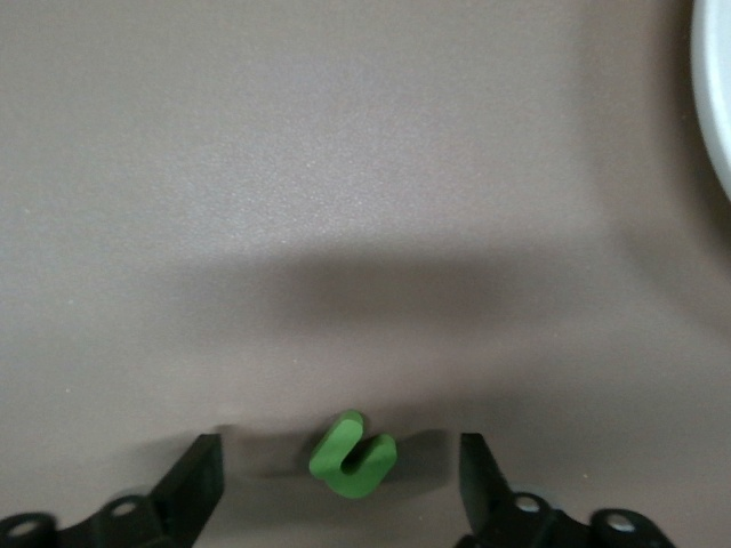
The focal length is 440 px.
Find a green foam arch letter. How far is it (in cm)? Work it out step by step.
Location: (354, 480)
Edges: (324, 435), (382, 478)
Apparent size = √((382 − 324)² + (478 − 435)²) = 72 px
Real size ≈ 2.4 cm
Depth = focal length × real size / apparent size = 440 × 2.4 / 72 = 14.7 cm
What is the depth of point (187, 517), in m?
0.12
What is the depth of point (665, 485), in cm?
15.6
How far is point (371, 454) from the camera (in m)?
0.15
